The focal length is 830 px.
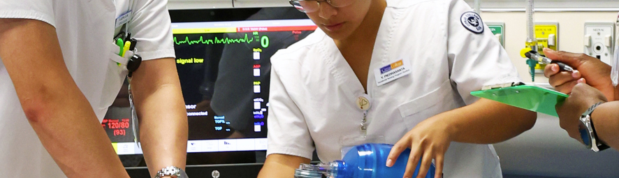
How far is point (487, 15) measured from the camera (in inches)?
103

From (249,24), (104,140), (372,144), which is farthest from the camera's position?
(249,24)

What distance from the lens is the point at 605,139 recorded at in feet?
4.86

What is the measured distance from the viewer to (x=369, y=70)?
1.85 metres

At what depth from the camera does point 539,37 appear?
256 centimetres

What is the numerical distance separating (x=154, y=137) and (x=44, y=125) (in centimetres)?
34

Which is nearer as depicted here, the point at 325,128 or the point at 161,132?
the point at 161,132

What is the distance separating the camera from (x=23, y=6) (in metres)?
1.01

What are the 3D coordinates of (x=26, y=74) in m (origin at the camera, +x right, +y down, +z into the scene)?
(-0.36, -0.02, 1.02)

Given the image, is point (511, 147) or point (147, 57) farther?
point (511, 147)

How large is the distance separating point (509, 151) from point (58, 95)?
5.89ft

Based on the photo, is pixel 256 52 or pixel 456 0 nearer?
pixel 456 0

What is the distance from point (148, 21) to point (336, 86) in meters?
0.56

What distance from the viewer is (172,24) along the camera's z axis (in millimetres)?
2518

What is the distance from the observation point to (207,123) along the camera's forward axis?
2.50 meters

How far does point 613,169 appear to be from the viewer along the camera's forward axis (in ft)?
8.40

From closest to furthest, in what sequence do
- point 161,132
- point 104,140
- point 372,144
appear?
point 104,140
point 161,132
point 372,144

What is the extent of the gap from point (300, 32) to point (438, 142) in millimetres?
1016

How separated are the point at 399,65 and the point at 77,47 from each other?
813mm

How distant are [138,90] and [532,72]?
4.62ft

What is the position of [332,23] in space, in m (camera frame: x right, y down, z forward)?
(0.04, -0.14, 1.78)

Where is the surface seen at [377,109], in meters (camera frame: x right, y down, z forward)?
(0.14, 0.05, 1.85)

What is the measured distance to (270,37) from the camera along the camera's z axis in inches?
98.8
